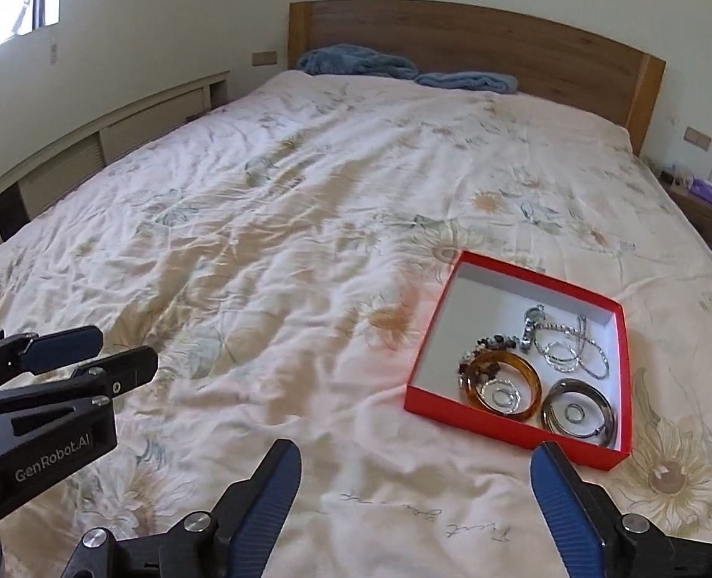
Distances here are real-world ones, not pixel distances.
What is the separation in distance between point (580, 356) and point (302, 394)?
0.290 meters

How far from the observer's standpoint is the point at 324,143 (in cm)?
89.0

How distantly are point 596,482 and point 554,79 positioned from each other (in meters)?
1.794

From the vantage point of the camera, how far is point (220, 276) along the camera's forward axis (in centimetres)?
47.1

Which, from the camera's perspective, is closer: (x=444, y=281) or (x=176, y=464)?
(x=176, y=464)

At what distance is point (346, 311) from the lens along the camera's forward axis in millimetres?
420

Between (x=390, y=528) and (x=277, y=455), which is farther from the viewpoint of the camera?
(x=390, y=528)

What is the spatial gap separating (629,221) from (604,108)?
47.48 inches

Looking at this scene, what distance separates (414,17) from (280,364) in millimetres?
1826

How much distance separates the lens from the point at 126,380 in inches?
5.92

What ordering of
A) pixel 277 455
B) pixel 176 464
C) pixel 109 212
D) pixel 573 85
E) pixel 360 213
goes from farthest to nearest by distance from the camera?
pixel 573 85 → pixel 109 212 → pixel 360 213 → pixel 176 464 → pixel 277 455

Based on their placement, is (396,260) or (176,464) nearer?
(176,464)

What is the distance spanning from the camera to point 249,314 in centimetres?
41.9

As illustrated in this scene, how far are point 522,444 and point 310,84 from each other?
5.084 feet

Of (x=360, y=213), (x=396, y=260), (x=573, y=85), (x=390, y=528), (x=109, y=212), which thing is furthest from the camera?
(x=573, y=85)

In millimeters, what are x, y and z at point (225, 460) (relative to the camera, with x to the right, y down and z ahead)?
(-107, 129, 268)

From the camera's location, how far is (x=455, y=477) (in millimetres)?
264

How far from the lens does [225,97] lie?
6.883ft

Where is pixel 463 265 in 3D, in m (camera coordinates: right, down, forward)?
(0.125, -0.029, 0.439)

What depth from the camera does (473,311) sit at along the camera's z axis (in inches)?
15.90

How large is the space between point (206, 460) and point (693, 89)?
2.272 meters

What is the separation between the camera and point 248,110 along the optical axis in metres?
1.270

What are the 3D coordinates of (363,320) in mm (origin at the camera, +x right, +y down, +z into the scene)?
(8, 34, 406)
